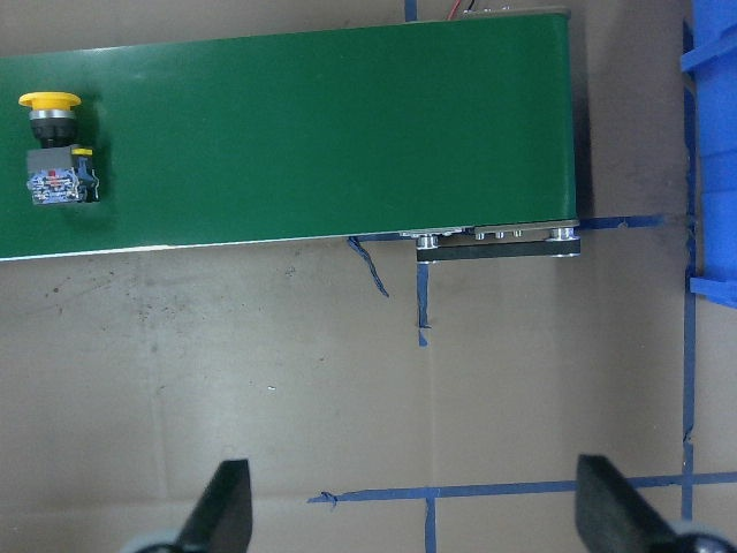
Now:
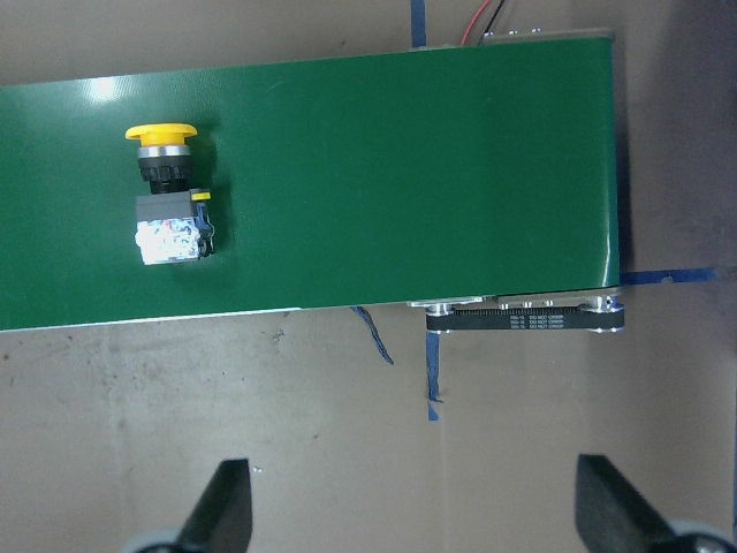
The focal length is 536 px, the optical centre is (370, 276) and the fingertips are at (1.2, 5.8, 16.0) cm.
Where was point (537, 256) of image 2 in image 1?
[506, 193]
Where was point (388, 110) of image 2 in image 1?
[381, 71]
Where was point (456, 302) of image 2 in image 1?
[439, 233]
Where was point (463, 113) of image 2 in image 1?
[444, 74]
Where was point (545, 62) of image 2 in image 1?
[512, 33]
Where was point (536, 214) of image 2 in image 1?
[505, 158]
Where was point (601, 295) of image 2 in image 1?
[561, 226]
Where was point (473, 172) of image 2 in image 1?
[450, 122]
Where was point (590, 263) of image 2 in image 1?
[550, 198]
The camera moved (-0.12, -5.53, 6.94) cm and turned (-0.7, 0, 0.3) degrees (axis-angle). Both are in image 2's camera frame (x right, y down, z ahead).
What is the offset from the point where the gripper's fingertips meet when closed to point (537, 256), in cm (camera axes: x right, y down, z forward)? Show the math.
Match in image 1: (506, 193)
Lens distortion: small
Without the rotation = (506, 193) rotated by (0.7, 0, -0.3) degrees = (506, 186)
Shift in y = 186 − 256 = -70 px
Pixels from centre = 186 − 276 = -90 px
Depth = (focal length × move down − pixels from centre × move ahead) ÷ shift = (536 × (-5.53) − (-90) × 6.94) ÷ (-70) = (-2964.08 − (-624.6)) ÷ (-70) = -2339.48 ÷ (-70) = 33.4 cm
Right of the camera = (x − centre x) × depth ÷ focal length = (537 − 370) × 33.4 ÷ 536 = 10.4 cm
Down from the camera = (y − centre y) × depth ÷ focal length = (256 − 276) × 33.4 ÷ 536 = -1.2 cm
Offset = (right, down, depth) − fingertips = (10.4, -1.2, 33.4) − (1.2, 5.8, 16.0) = (9.2, -7.0, 17.4) cm
Would closing now pinch that exact spot? no
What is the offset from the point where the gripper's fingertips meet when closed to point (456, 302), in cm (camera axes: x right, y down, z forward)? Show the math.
Match in image 1: (439, 233)
Lens distortion: small
Without the rotation = (439, 233) rotated by (0.7, 0, -0.3) degrees = (439, 226)
Shift in y = 226 − 302 = -76 px
Pixels from centre = 226 − 276 = -50 px
Depth = (focal length × move down − pixels from centre × move ahead) ÷ shift = (536 × (-5.53) − (-50) × 6.94) ÷ (-76) = (-2964.08 − (-347)) ÷ (-76) = -2617.08 ÷ (-76) = 34.4 cm
Right of the camera = (x − centre x) × depth ÷ focal length = (456 − 370) × 34.4 ÷ 536 = 5.5 cm
Down from the camera = (y − centre y) × depth ÷ focal length = (302 − 276) × 34.4 ÷ 536 = 1.7 cm
Offset = (right, down, depth) − fingertips = (5.5, 1.7, 34.4) − (1.2, 5.8, 16.0) = (4.3, -4.1, 18.4) cm
Would closing now pinch that exact spot? no
